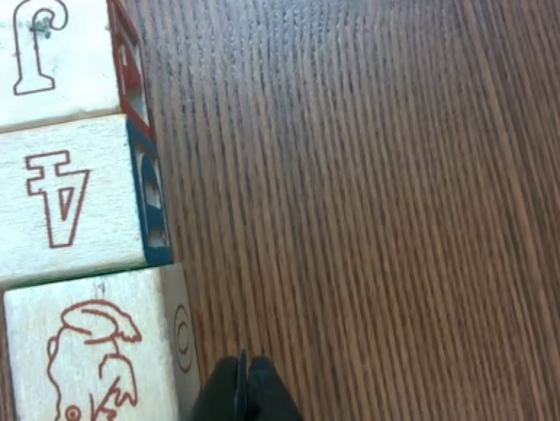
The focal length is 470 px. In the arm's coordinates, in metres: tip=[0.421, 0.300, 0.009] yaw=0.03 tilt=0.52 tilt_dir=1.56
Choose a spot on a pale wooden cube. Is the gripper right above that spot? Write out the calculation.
Pale wooden cube: pixel (68, 176)
Where the gripper would land: (244, 358)
Error right in the picture ≈ -0.034 m
Error up in the picture ≈ 0.040 m
Picture right, in the arm's axes = (cos(yaw), sin(yaw)) = (cos(0.03), sin(0.03)) = (1.000, 0.030)
Picture up, in the arm's axes = (-sin(yaw), cos(yaw)) = (-0.030, 1.000)
Move = error right × picture right + error up × picture up = -0.034 × (1.000, 0.030) + 0.040 × (-0.030, 1.000) = (-0.035, 0.039) m
New position = tip + move = (0.421, 0.300) + (-0.035, 0.039) = (0.386, 0.339) m
Length of the move = √((-0.035)² + 0.039²) = 0.052 m
Lined up (within 0.02 m)? 0.052 ≥ 0.02, so no
